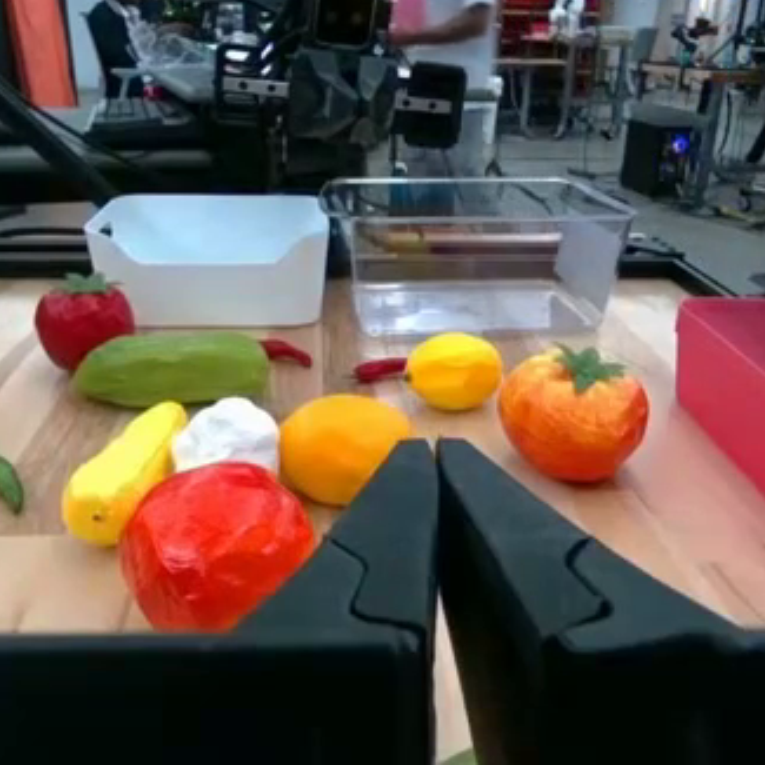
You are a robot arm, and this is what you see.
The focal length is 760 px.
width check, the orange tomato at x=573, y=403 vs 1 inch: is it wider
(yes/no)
yes

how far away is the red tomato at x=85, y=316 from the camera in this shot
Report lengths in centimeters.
Maybe 50.6 centimeters.

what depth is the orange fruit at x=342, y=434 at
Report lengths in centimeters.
The camera is 38.4 centimeters from the orange fruit at x=342, y=434.

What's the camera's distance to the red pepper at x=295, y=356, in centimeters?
About 56.3 centimeters.

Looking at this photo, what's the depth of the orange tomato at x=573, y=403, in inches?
Depth: 15.8 inches.

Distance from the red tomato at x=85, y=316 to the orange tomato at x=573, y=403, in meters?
It comes to 0.317 meters.

